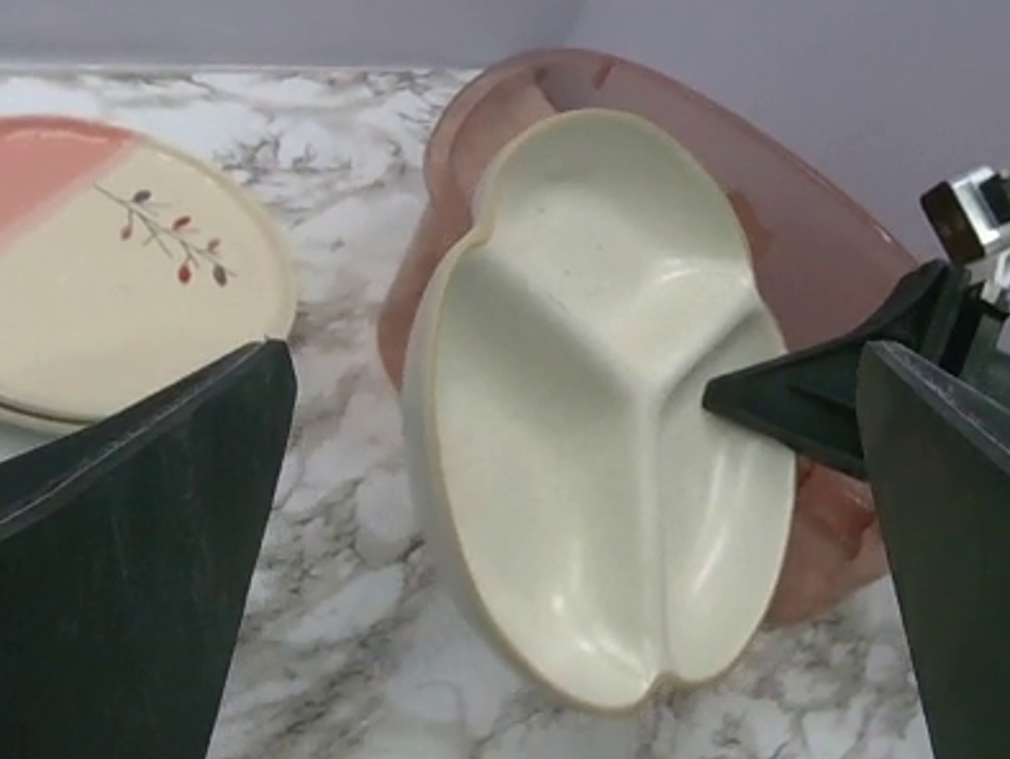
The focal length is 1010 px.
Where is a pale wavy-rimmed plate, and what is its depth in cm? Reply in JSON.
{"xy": [606, 524], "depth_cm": 34.2}
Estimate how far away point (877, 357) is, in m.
0.14
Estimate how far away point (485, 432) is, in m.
0.32
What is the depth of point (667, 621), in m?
0.35
